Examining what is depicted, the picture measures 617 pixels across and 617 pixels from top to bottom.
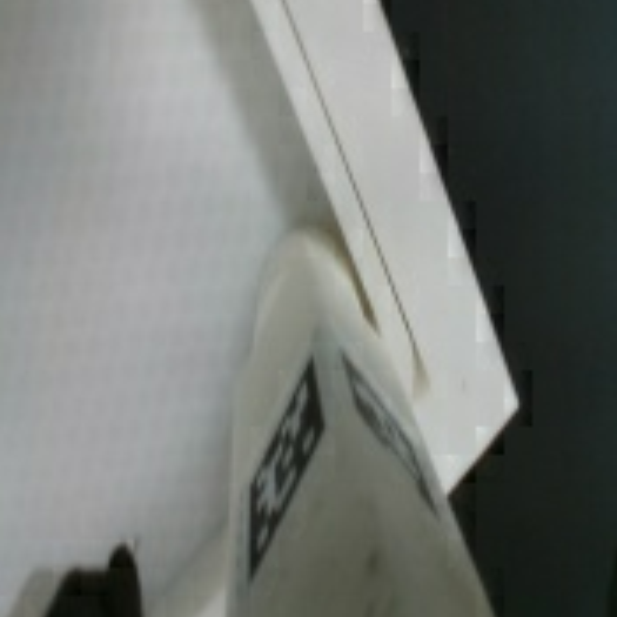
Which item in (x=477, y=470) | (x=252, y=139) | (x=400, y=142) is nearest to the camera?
(x=400, y=142)

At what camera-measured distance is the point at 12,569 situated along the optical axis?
0.19 meters

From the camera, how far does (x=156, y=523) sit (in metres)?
0.19

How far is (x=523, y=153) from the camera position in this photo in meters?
0.18

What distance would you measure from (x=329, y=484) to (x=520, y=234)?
12.9cm

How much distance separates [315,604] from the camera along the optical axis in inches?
2.75

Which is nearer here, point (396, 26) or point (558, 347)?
point (396, 26)

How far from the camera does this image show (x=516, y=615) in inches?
8.23

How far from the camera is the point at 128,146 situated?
0.565 feet

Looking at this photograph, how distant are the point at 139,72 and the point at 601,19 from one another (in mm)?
145

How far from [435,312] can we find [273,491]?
3.06 inches

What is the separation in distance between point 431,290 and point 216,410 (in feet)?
0.25

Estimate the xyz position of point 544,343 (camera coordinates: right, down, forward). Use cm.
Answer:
(8.3, 0.7, 19.2)

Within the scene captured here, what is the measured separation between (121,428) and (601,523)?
174mm

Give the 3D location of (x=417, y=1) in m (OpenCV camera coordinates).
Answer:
(0.034, -0.054, 0.172)

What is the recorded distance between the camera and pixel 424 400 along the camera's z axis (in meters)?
0.17

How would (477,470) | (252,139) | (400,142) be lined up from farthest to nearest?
(477,470)
(252,139)
(400,142)

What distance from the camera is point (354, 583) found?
6.4 centimetres

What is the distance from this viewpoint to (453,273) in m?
0.16

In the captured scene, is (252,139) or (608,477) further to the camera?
(608,477)

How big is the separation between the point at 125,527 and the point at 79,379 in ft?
0.10

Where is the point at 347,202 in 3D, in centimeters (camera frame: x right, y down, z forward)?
(1.1, -1.7, 15.4)

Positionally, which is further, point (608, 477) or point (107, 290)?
point (608, 477)
